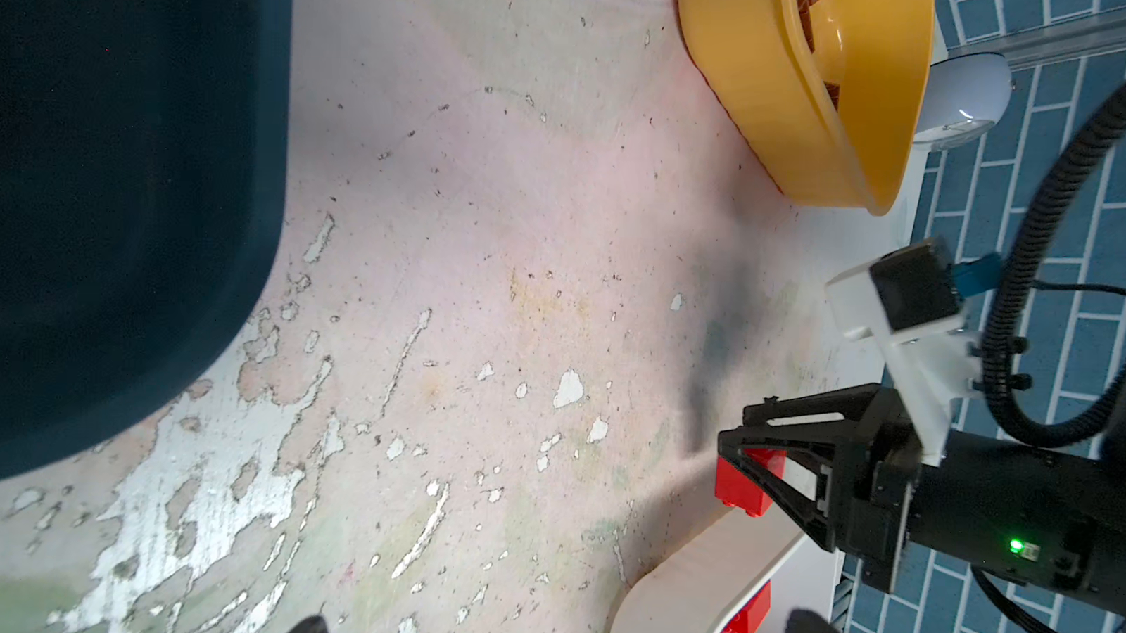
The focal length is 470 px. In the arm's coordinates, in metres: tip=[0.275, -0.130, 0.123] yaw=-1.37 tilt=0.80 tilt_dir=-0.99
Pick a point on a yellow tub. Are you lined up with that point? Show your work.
Yellow tub: pixel (834, 158)
Going straight down, the gripper lands at: (350, 451)
Offset right in the image ~ 0.271 m
Offset up in the image ~ 0.118 m
Image right, in the arm's axes = (cos(yaw), sin(yaw)) = (cos(-1.37), sin(-1.37)) = (0.199, -0.980)
Image up, in the arm's axes = (-sin(yaw), cos(yaw)) = (0.980, 0.199)
Move = offset right * image right + offset up * image up = 0.271 * (0.199, -0.980) + 0.118 * (0.980, 0.199) = (0.170, -0.242) m
Target = tip + move = (0.275, -0.130) + (0.170, -0.242) = (0.445, -0.372) m
Distance to move = sqrt(0.170**2 + (-0.242)**2) = 0.296 m
Lined up (within 0.02 m)? 0.296 >= 0.02, so no
